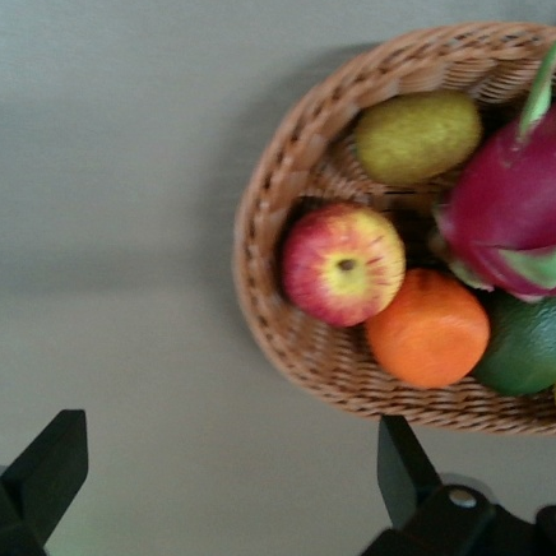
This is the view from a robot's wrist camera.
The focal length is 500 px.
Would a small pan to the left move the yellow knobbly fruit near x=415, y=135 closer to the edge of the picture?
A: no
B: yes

B

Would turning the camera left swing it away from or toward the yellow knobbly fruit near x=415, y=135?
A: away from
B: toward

A

